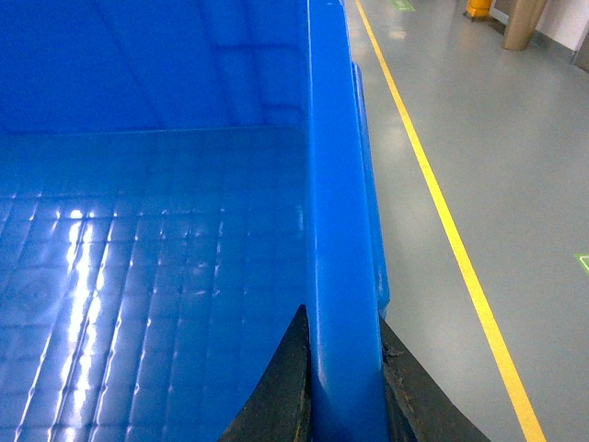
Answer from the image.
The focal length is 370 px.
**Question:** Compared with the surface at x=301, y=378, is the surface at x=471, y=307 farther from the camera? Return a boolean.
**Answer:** True

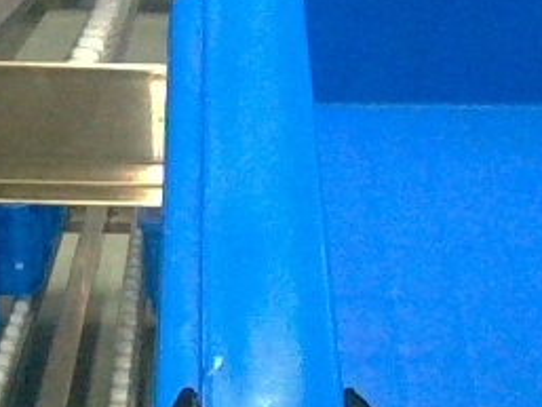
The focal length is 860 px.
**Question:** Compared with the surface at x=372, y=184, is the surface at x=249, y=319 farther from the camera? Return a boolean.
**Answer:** False

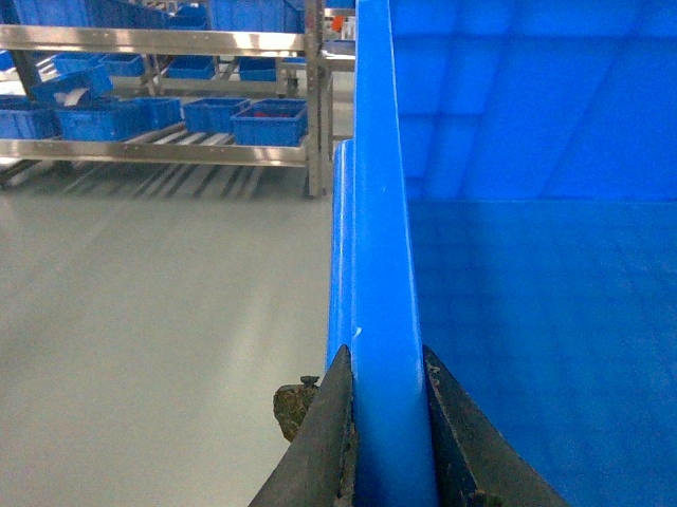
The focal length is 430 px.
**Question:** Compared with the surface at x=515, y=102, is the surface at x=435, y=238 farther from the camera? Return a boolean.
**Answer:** True

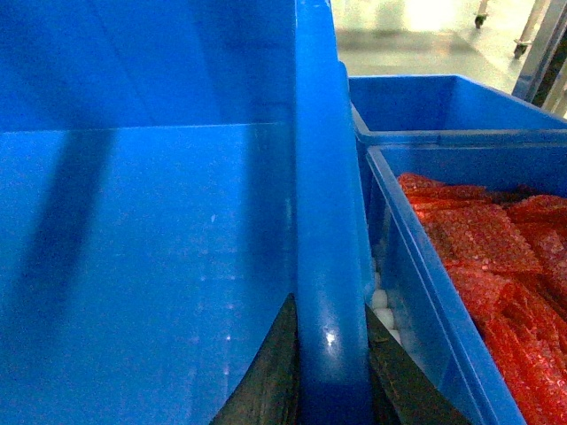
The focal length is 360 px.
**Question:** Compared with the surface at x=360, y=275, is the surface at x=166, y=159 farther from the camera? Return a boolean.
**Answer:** True

